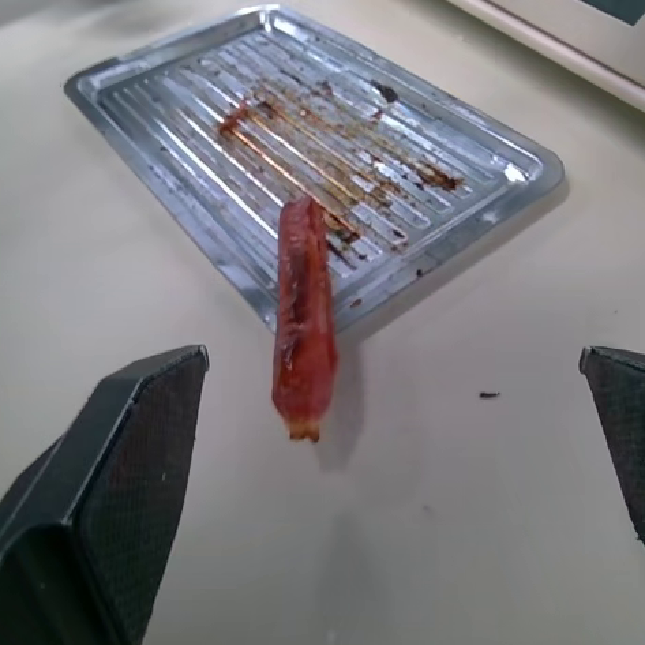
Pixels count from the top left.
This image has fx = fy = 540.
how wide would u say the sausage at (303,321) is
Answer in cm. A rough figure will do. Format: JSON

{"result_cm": 2}

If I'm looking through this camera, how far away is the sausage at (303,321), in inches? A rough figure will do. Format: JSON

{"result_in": 6}

